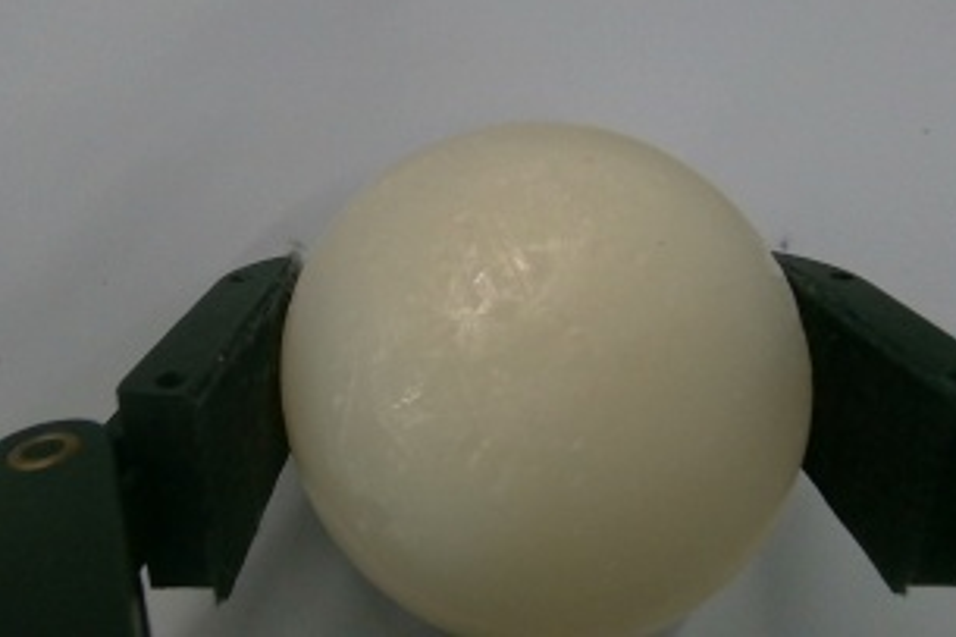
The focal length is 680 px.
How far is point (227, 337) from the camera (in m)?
0.07
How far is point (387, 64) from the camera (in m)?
0.14
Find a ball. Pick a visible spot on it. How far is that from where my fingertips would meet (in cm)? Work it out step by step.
Where the fingertips would meet: pixel (519, 306), depth ≈ 11.4 cm
Ball: pixel (546, 368), depth ≈ 7.0 cm
Forward = object depth - fingertip depth = 7.0 - 11.4 = -4.4 cm
Right of the fingertips ≈ -0.1 cm
Down from the fingertips ≈ 0.4 cm
Total distance = sqrt(forward^2 + right^2 + down^2) = sqrt((-4.4)^2 + (-0.1)^2 + 0.4^2) = 4.4 cm
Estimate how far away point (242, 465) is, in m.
0.07
